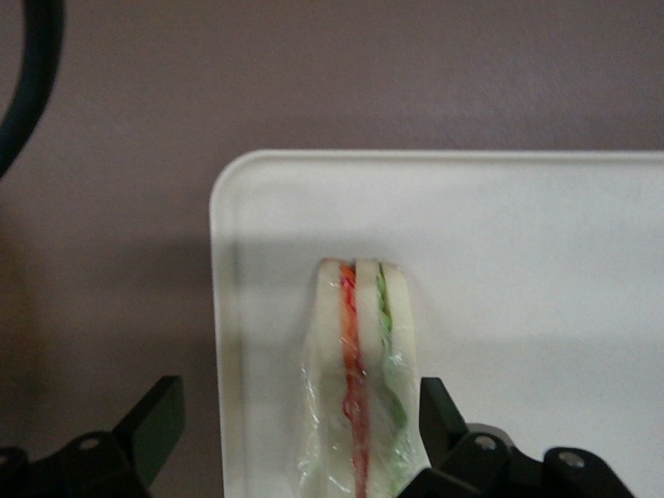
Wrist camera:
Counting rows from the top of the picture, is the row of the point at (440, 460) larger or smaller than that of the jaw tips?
larger
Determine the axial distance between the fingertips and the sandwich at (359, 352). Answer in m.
approx. 0.031 m
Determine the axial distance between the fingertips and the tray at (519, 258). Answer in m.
approx. 0.067 m
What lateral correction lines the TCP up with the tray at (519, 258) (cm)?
11.5 cm to the right
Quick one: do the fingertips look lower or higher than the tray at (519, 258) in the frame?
lower
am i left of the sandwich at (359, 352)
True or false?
true
